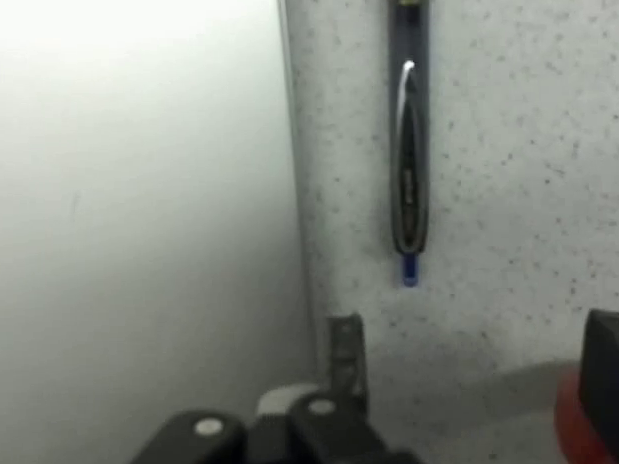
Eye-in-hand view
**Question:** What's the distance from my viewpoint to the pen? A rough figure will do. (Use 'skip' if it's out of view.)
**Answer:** 193 millimeters.

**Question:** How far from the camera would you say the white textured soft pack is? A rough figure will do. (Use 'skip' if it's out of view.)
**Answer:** skip

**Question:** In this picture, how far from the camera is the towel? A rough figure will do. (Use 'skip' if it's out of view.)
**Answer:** skip

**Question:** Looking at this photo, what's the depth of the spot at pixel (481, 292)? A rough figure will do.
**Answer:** 207 millimeters.

